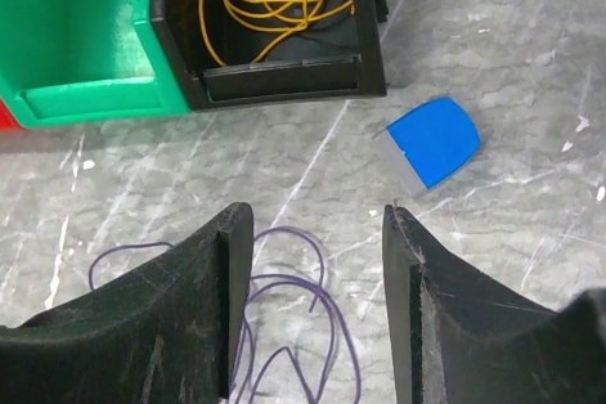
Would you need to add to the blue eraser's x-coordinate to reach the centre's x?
no
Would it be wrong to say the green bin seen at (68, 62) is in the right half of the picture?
yes
